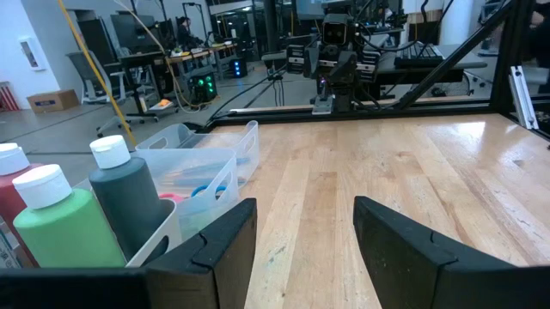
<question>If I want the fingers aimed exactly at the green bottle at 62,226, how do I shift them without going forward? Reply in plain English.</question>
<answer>About 16.0 cm to the left and 5.5 cm down.</answer>
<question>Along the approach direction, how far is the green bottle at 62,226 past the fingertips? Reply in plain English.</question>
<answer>Something like 6.7 cm.</answer>
